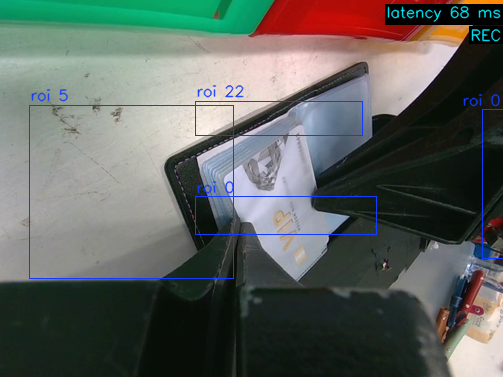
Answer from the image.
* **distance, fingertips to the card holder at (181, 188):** 3.5 cm.
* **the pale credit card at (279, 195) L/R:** Right.
